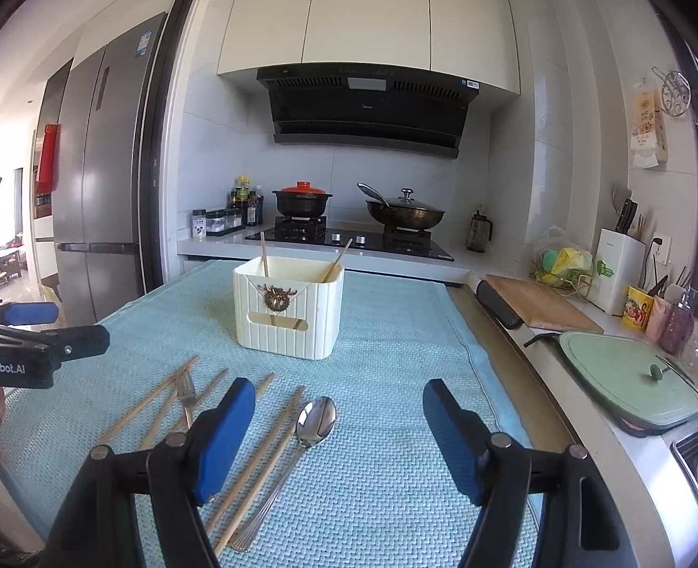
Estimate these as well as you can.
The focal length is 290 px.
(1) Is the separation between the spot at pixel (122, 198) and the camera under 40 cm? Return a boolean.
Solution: False
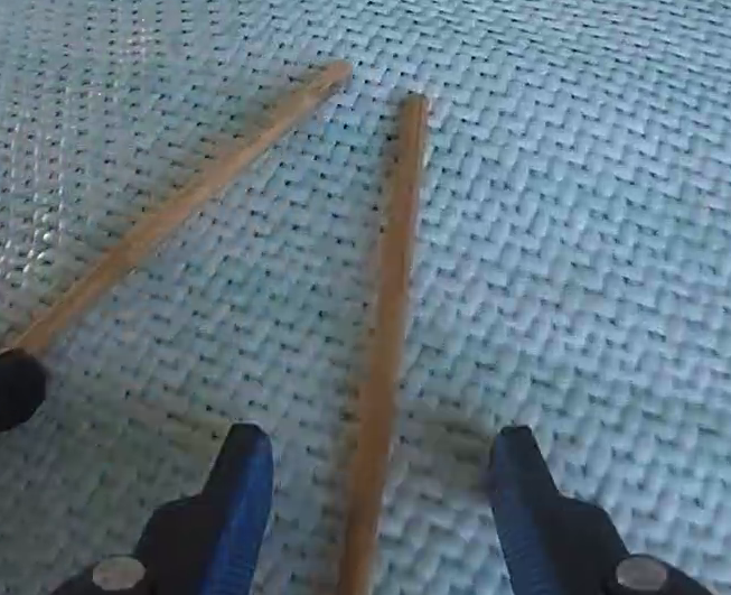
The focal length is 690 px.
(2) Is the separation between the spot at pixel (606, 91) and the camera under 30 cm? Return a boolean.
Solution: True
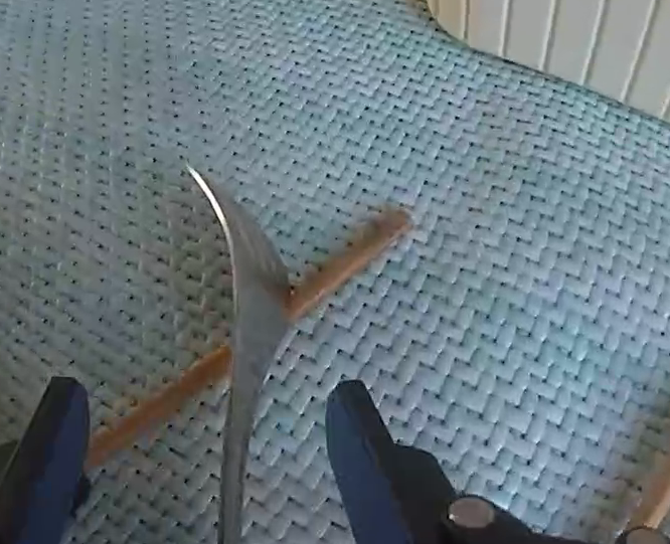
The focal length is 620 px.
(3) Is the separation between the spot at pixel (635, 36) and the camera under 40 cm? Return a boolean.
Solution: True
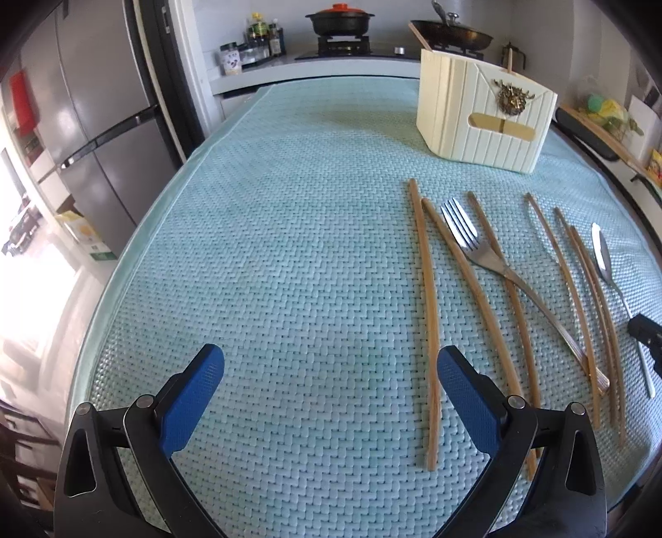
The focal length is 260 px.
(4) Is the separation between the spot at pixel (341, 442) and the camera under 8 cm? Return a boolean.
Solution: False
